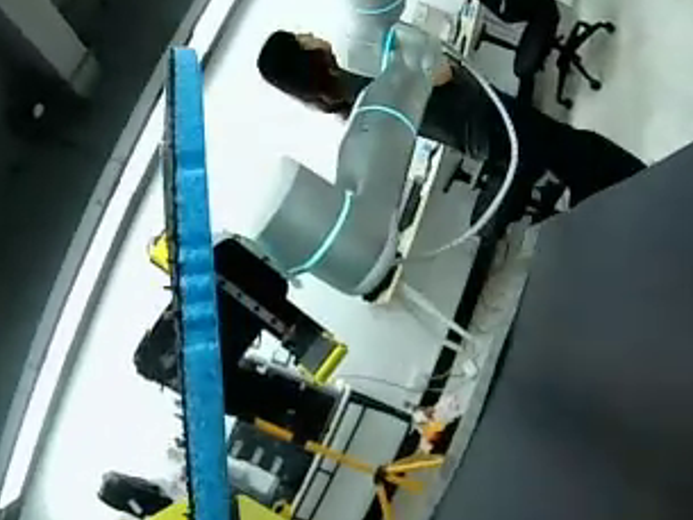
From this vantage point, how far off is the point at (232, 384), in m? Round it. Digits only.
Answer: 2.24
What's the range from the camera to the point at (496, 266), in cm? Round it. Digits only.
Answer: 332
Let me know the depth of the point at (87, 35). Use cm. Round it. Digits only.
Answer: 286
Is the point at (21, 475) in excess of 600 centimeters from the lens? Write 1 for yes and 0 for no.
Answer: 0
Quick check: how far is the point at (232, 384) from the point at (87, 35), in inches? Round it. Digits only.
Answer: 106
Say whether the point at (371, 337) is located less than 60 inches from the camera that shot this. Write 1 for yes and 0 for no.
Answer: 0
